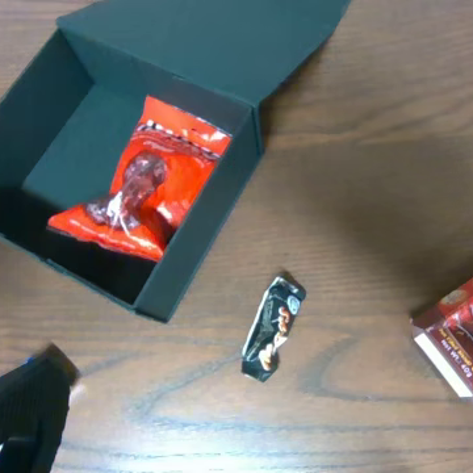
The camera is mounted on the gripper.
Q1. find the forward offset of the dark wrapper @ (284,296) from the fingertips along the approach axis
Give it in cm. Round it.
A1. I'd say 22 centimeters.

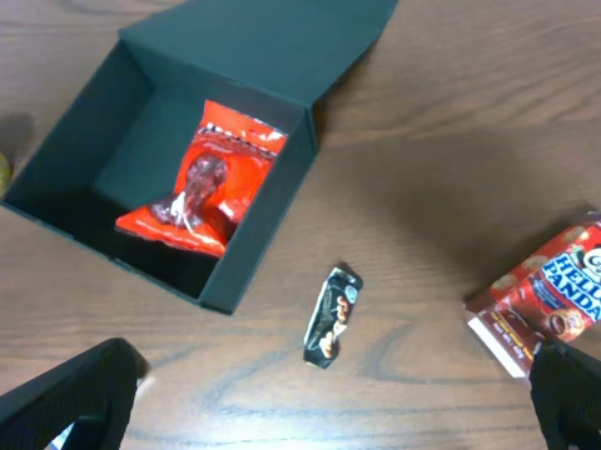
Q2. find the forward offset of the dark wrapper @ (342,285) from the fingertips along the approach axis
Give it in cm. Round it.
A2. I'd say 22 centimeters.

